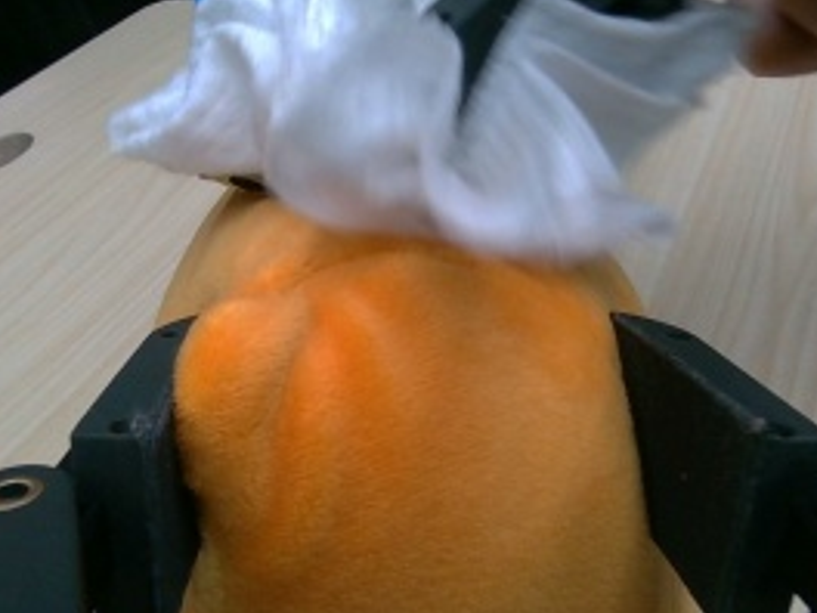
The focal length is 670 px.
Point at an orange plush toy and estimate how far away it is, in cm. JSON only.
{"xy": [431, 555], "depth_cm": 7.1}
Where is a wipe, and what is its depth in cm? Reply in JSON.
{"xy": [314, 97], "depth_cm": 7.8}
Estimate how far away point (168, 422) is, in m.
0.07
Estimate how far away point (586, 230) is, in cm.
8.3
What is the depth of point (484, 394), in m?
0.07
